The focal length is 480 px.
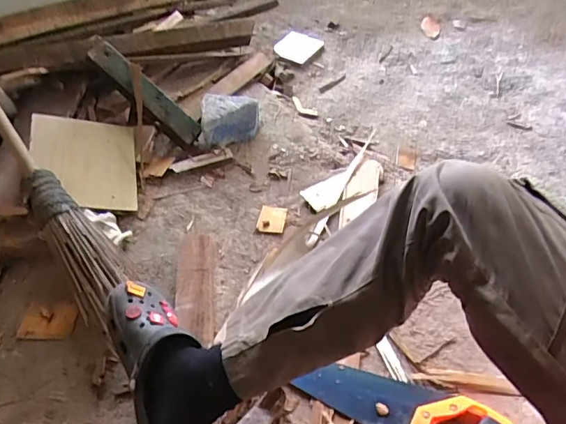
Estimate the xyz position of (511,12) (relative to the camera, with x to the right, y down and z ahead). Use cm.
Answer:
(78.4, -68.2, 162.7)

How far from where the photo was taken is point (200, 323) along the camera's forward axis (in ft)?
2.542

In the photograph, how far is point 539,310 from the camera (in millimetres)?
455

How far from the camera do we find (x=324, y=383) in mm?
738

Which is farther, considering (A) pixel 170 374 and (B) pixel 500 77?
(B) pixel 500 77

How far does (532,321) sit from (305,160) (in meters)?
0.684

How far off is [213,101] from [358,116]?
378 millimetres

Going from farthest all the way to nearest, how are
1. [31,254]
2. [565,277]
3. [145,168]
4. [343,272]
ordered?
[145,168]
[31,254]
[343,272]
[565,277]

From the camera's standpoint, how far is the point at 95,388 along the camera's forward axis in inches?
29.67

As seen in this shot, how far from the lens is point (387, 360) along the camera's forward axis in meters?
0.767

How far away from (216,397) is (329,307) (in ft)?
0.624

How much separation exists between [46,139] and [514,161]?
40.06 inches

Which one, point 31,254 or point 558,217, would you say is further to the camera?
point 31,254

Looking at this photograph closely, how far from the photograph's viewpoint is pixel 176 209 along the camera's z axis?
99.6 cm

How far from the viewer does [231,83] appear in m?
1.246

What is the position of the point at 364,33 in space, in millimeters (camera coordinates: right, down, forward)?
(259, -568, 1517)

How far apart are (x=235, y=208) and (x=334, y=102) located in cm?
46.5

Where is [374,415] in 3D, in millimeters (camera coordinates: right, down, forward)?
(136, 302, 711)

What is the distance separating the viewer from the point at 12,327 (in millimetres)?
828

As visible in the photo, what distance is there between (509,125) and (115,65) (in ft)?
3.152

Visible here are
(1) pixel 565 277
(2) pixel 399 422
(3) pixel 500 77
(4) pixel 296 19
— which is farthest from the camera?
(4) pixel 296 19

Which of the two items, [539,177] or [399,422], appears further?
[539,177]

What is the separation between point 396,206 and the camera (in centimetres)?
54.7
